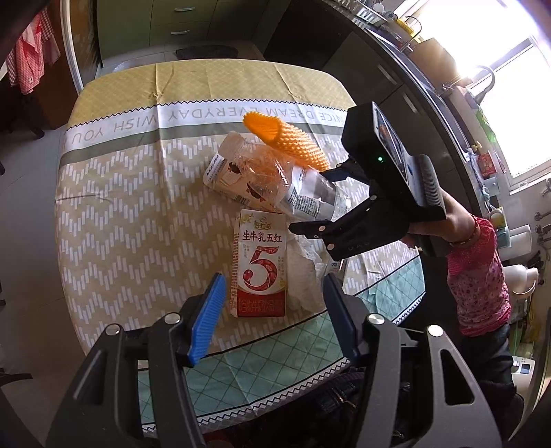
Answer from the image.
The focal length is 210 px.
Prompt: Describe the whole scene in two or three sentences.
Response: A table covered with a patterned cloth stands in a kitchen, with several packages and an orange item lying on it. A person's arm in a pink lacy sleeve reaches in from the right, holding a black gripping device over the table. Dark gripper jaws with blue pads show at the bottom, and a sink and a bright window are at the upper right.

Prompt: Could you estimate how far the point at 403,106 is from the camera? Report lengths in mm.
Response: 657

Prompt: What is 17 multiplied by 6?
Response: It is 102

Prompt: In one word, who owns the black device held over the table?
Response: Unknown

